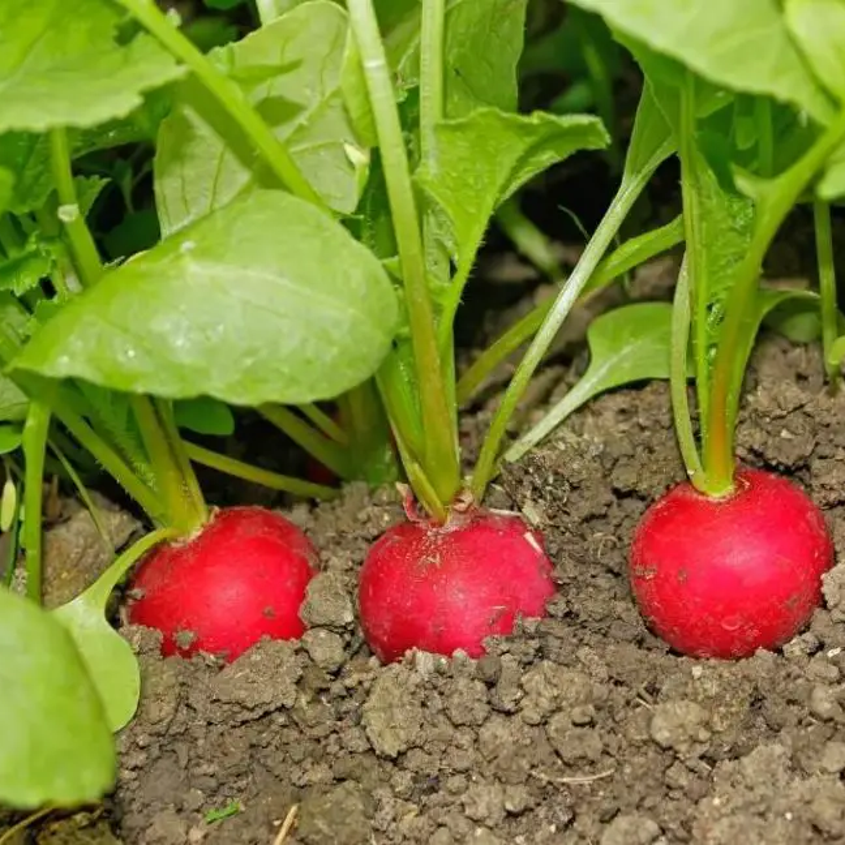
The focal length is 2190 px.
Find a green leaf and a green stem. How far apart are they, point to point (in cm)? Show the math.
Green leaf: at (230, 313), depth ≈ 27.2 cm
Green stem: at (554, 325), depth ≈ 31.8 cm
Difference in the image plane ≈ 3.9 cm
Depth difference = 31.8 − 27.2 = 4.6 cm
Distance = √(difference in the image plane² + depth difference²) = √(3.9² + 4.6²) = 6.0 cm
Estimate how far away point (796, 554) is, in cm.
30.3
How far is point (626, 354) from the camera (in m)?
0.33
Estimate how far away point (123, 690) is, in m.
0.30
